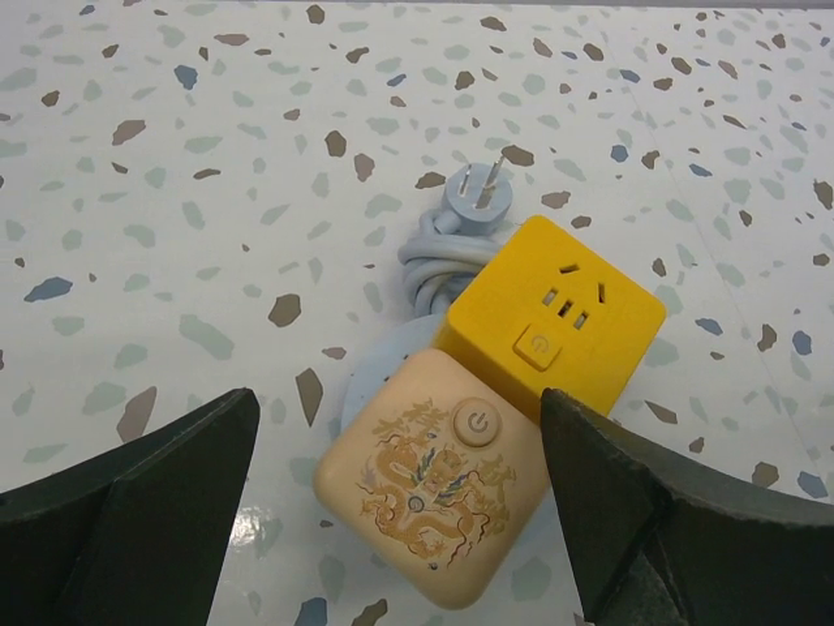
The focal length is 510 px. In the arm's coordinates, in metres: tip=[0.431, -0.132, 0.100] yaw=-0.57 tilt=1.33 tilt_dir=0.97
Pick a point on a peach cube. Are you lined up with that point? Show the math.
Peach cube: pixel (437, 489)
Going straight down, the gripper lands at: (397, 401)
Error right in the picture ≈ 0.011 m
Error up in the picture ≈ -0.025 m
Picture right, in the arm's axes = (cos(yaw), sin(yaw)) = (cos(-0.57), sin(-0.57)) = (0.842, -0.540)
Picture up, in the arm's axes = (-sin(yaw), cos(yaw)) = (0.540, 0.842)
Move = error right × picture right + error up × picture up = 0.011 × (0.842, -0.540) + (-0.025) × (0.540, 0.842) = (-0.004, -0.027) m
New position = tip + move = (0.431, -0.132) + (-0.004, -0.027) = (0.427, -0.159) m
Length of the move = √((-0.004)² + (-0.027)²) = 0.027 m
Lined up (within 0.02 m)? 0.027 ≥ 0.02, so no
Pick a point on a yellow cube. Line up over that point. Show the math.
Yellow cube: pixel (554, 320)
Going straight down, the gripper lands at: (397, 401)
Error right in the picture ≈ 0.050 m
Error up in the picture ≈ 0.029 m
Picture right, in the arm's axes = (cos(yaw), sin(yaw)) = (cos(-0.57), sin(-0.57)) = (0.842, -0.540)
Picture up, in the arm's axes = (-sin(yaw), cos(yaw)) = (0.540, 0.842)
Move = error right × picture right + error up × picture up = 0.050 × (0.842, -0.540) + 0.029 × (0.540, 0.842) = (0.058, -0.003) m
New position = tip + move = (0.431, -0.132) + (0.058, -0.003) = (0.489, -0.135) m
Length of the move = √(0.058² + (-0.003)²) = 0.058 m
Lined up to begin with (within 0.02 m)? 0.058 ≥ 0.02, so no
